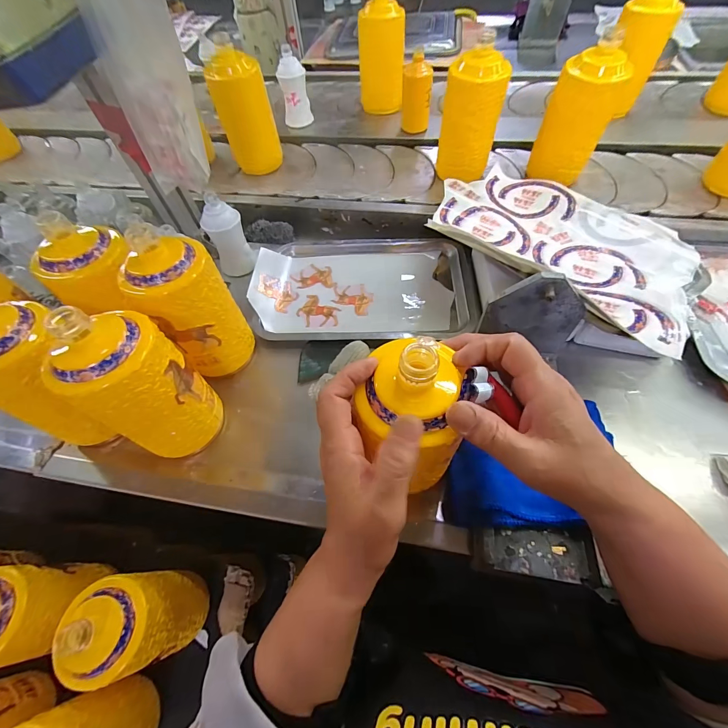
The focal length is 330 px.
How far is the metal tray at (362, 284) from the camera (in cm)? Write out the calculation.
Opposite edges: (246, 292), (475, 288)
True size: about 34.2 cm
Size in pixels = sqrt((475 - 246)^2 + (292 - 288)^2) = 229 px
Depth = focal length * true size / size in pixels = 330 * 34.2 / 229 = 49.3 cm
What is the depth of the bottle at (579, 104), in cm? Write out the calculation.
Opposite edges: (613, 39), (546, 180)
True size: about 24.0 cm
Size in pixels = sqrt((613 - 546)^2 + (180 - 39)^2) = 156 px
Depth = focal length * true size / size in pixels = 330 * 24.0 / 156 = 50.8 cm
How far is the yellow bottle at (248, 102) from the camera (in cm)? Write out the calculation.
Opposite edges: (223, 45), (266, 175)
True size: about 23.8 cm
Size in pixels = sqrt((266 - 223)^2 + (175 - 45)^2) = 137 px
Depth = focal length * true size / size in pixels = 330 * 23.8 / 137 = 57.3 cm
